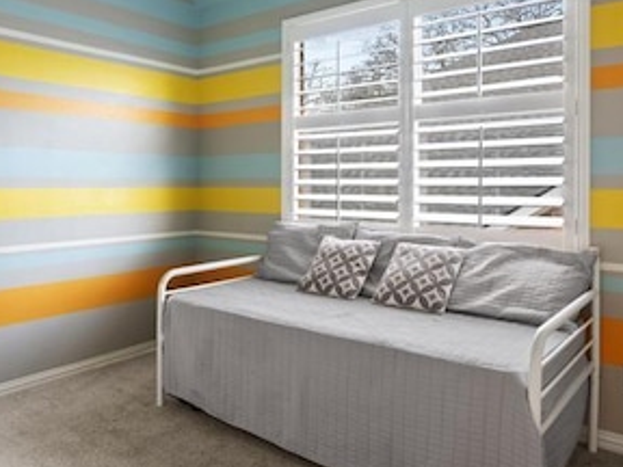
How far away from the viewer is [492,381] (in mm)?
1925

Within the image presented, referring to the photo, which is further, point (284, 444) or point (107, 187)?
point (107, 187)

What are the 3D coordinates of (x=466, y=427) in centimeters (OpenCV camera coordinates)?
(50, 64, 198)

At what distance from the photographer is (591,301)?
8.47 feet

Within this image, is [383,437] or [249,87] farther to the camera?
[249,87]

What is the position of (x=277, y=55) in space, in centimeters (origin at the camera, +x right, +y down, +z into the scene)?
(-24, -122, 356)

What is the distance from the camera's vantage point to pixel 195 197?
4046mm

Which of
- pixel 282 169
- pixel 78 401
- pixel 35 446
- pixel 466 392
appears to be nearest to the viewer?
pixel 466 392

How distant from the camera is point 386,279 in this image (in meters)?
2.81

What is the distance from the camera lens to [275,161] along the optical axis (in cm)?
363

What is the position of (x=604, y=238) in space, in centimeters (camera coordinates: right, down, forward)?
(129, 0, 261)

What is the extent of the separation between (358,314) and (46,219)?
1879mm

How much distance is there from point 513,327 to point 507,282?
254mm

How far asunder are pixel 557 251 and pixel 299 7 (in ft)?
6.97

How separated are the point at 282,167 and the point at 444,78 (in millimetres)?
1173

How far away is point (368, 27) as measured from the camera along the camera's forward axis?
3.22m

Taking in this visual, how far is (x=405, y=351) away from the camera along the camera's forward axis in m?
2.11

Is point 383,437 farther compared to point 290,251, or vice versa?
point 290,251

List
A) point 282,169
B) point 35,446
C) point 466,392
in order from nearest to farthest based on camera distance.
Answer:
point 466,392 < point 35,446 < point 282,169

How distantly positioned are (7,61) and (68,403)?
191 centimetres

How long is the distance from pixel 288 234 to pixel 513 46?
1619 mm

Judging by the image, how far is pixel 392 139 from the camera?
3.20 meters

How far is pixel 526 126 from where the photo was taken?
107 inches
